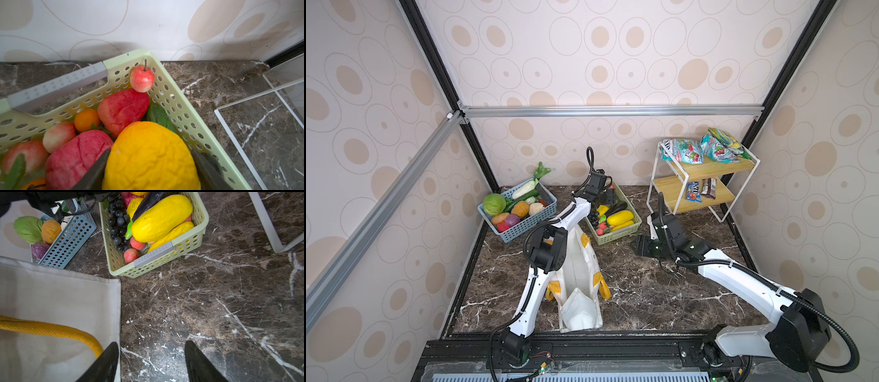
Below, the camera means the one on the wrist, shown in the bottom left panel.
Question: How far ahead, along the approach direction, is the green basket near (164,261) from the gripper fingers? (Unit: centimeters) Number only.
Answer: 19.2

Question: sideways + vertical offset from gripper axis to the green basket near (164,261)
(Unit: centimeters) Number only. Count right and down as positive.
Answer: (+3.4, -2.1)

